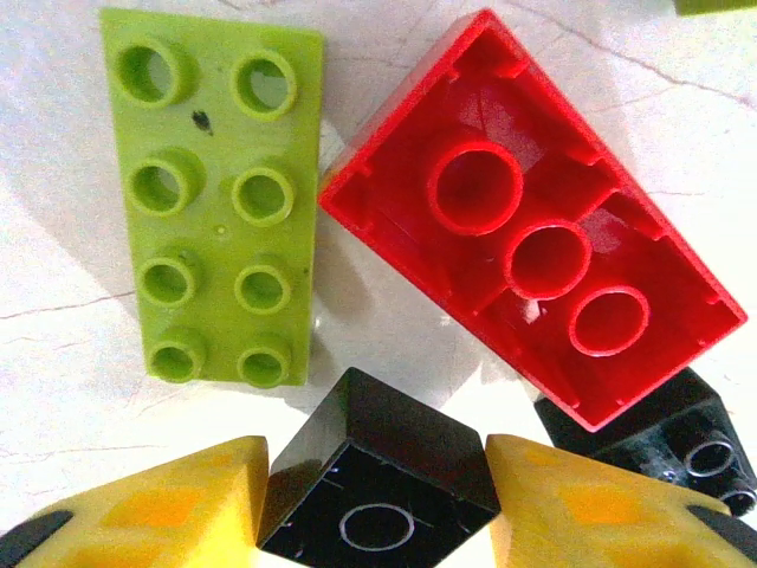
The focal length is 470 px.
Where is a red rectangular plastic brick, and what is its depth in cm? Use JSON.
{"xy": [477, 182], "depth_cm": 7.5}
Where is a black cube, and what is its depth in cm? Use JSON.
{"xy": [380, 484], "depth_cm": 7.6}
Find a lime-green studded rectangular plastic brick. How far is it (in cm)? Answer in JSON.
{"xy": [217, 99], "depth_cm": 6.9}
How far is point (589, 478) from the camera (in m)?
0.07
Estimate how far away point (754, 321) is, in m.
0.10
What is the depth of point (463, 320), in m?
0.07
